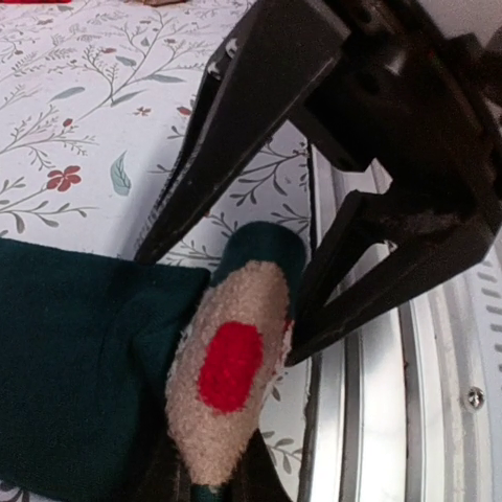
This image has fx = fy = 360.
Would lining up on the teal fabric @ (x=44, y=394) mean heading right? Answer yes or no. No.
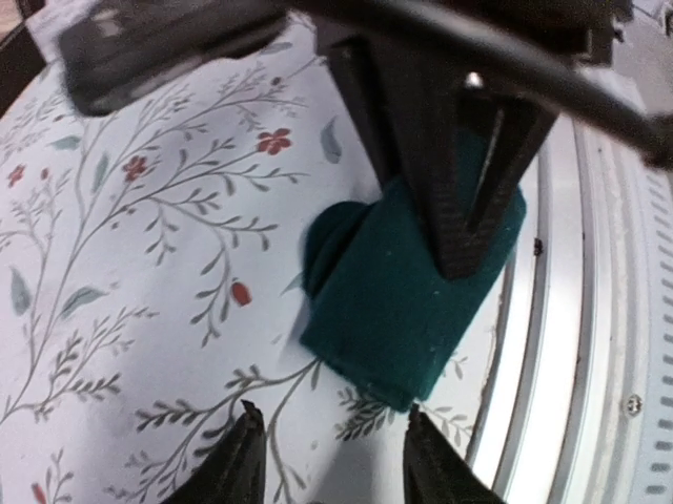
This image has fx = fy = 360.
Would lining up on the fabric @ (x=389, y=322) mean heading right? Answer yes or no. Yes.
